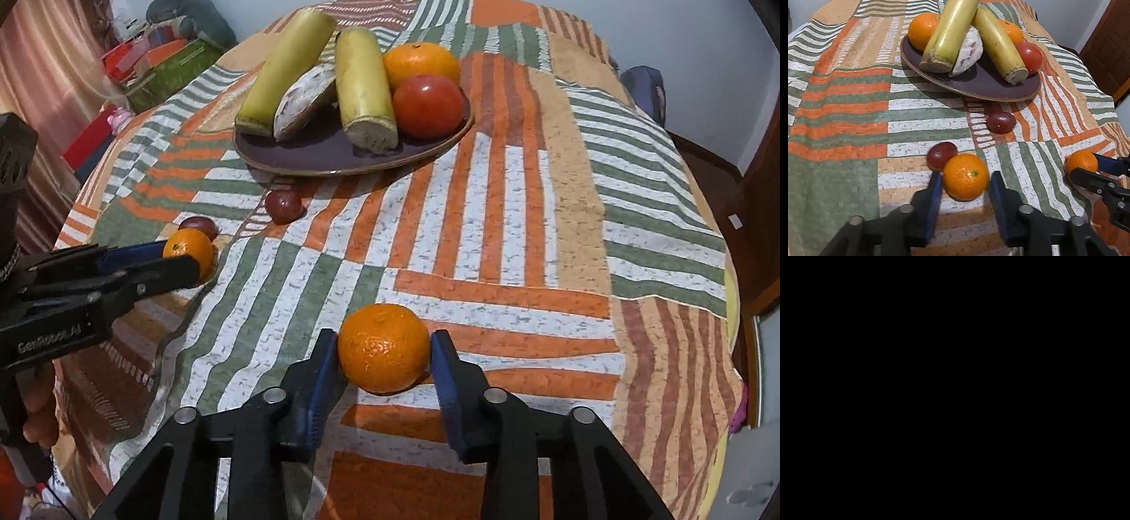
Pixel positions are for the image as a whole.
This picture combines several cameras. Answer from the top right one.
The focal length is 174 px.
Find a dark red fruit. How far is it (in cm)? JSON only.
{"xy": [941, 155], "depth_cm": 12.9}
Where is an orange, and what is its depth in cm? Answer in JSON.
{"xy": [965, 177], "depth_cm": 11.2}
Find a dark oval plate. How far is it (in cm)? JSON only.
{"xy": [989, 86], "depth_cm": 19.8}
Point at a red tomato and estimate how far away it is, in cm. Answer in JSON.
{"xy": [1029, 56], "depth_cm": 20.4}
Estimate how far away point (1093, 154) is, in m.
0.151
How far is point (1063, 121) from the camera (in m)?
0.213
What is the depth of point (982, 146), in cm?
15.5
